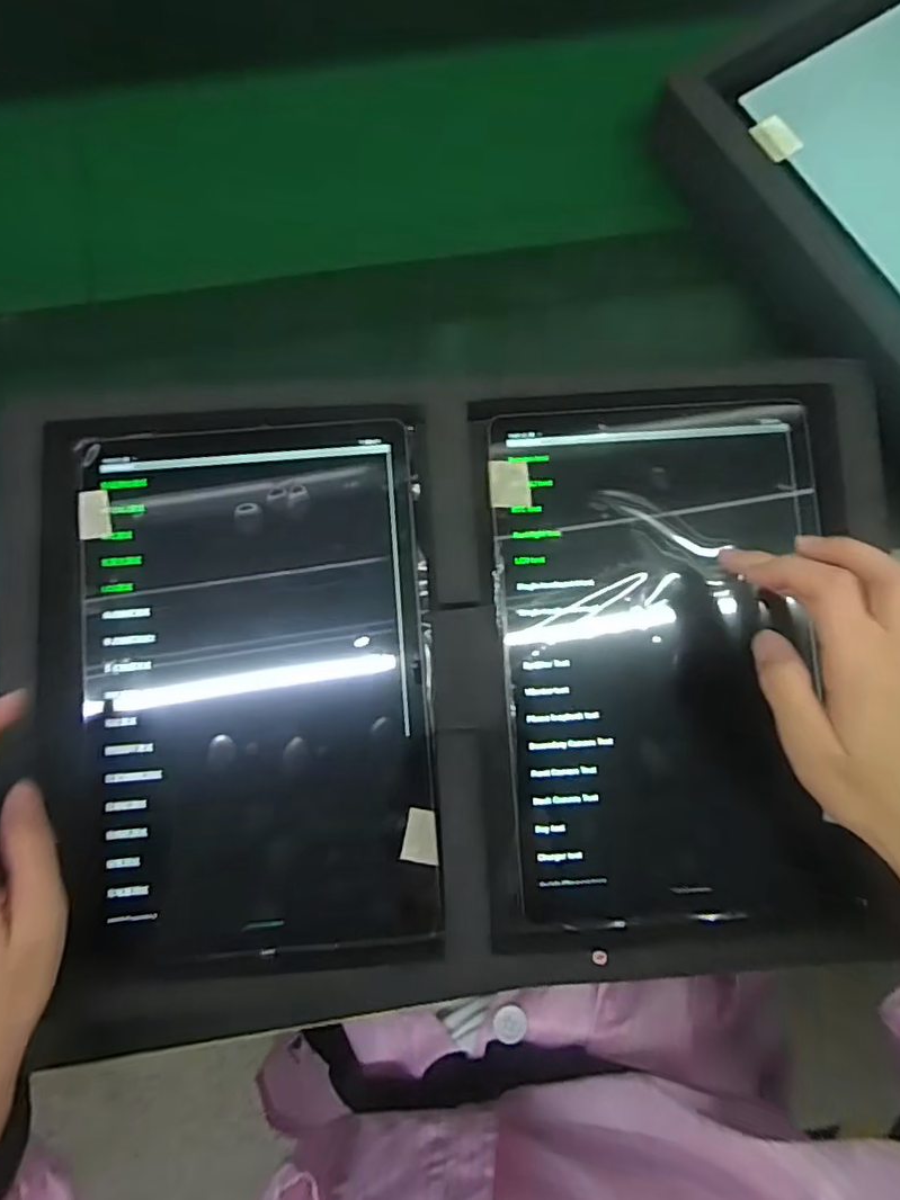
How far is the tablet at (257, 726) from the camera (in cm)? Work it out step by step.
Edges: (240, 429), (264, 961)
Real size ~ 26.3 cm
Size in the image = sqrt((264 - 240)**2 + (961 - 429)**2) = 533 px
Focal length ~ 680 px
Distance from the camera = focal length * real size / size in the image = 680 * 26.3 / 533 = 33.6 cm
